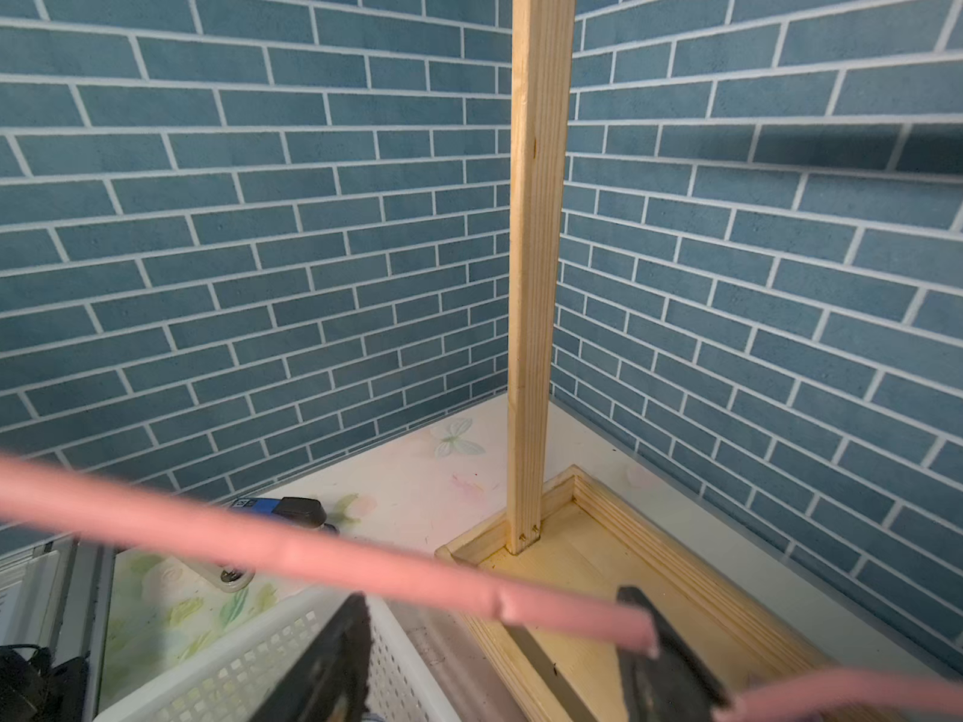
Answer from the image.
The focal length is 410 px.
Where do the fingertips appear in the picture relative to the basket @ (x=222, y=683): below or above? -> In the picture, the fingertips are above the basket @ (x=222, y=683).
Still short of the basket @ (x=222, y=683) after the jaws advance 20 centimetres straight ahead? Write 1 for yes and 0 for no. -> 0
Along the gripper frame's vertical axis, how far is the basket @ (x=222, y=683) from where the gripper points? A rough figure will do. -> You'd move 11 inches down.
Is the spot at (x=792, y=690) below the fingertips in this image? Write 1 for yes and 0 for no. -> 1.
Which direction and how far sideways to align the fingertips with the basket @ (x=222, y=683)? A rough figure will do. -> From here, 9 inches to the left.
